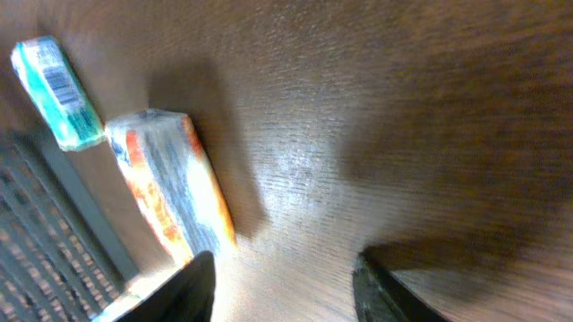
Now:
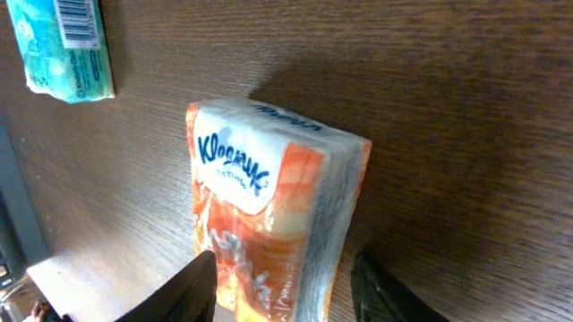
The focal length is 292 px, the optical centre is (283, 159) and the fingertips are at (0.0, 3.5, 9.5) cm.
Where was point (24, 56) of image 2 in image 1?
[50, 127]
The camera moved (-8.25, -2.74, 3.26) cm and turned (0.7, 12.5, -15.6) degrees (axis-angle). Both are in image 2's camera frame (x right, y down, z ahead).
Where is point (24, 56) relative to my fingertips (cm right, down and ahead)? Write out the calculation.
In image 1: (50, 127)
Lens distortion: small
With the camera's turn undone = (50, 127) rotated by (-0.7, -12.5, 15.6) degrees = (-54, 38)
Parallax in x = -54 - 24 = -78 px
Pixels from centre = -54 - 283 = -337 px
Depth = (focal length * move right - pixels from centre * move ahead) / parallax = (292 * (-8.25) - (-337) * 3.26) / (-78) = (-2409 - (-1098.62)) / (-78) = -1310.38 / (-78) = 16.8 cm
Right of the camera ~ -15.1 cm
Down from the camera ~ -6.0 cm
From the fingertips = (right, down, depth) - fingertips = (-15.1, -6.0, 16.8) - (0.0, 3.5, 9.5) = (-15.1, -9.5, 7.3) cm
Between the fingers? no
